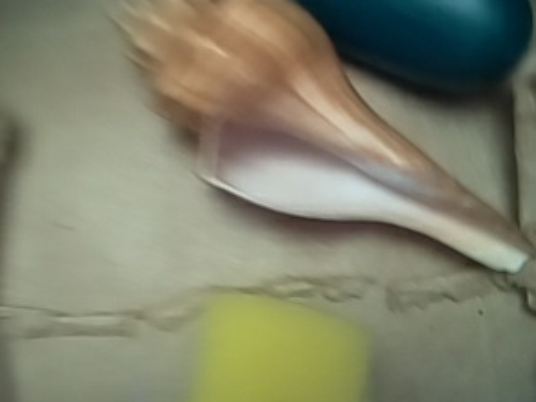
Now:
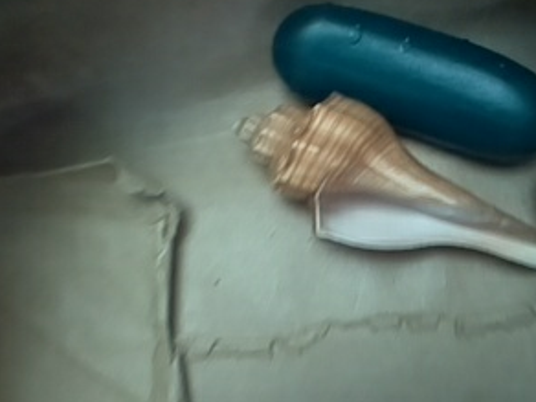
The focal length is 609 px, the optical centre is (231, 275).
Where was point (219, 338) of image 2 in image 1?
[61, 307]
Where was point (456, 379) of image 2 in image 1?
[387, 368]
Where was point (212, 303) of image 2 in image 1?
[52, 257]
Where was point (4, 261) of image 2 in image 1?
out of view
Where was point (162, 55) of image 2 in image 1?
out of view
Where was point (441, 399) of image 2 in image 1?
[367, 396]
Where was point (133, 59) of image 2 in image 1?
out of view
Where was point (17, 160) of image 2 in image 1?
out of view
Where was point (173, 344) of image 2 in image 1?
out of view
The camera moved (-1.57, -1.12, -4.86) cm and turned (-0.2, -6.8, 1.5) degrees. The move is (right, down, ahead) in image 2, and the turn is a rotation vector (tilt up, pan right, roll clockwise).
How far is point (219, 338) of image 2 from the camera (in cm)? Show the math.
Match in image 1: (61, 307)
Lens distortion: small
With the camera's turn undone = (61, 307) rotated by (0.2, 6.8, -1.5) degrees = (138, 307)
Shift in x = 138 - 219 = -81 px
Pixels from centre = 138 - 231 = -93 px
Depth = (focal length * move right - pixels from centre * move ahead) / shift = (609 * (-1.57) - (-93) * (-4.86)) / (-81) = (-956.13 - 451.98) / (-81) = -1408.11 / (-81) = 17.4 cm
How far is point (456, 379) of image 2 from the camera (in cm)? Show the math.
Match in image 1: (387, 368)
Lens distortion: small
With the camera's turn undone = (387, 368) rotated by (0.2, 6.8, -1.5) degrees = (469, 364)
Shift in y = 364 - 379 = -15 px
Pixels from centre = 364 - 275 = 89 px
Depth = (focal length * move down - pixels from centre * move ahead) / shift = (609 * (-1.12) - 89 * (-4.86)) / (-15) = (-682.08 - (-432.54)) / (-15) = -249.54 / (-15) = 16.6 cm
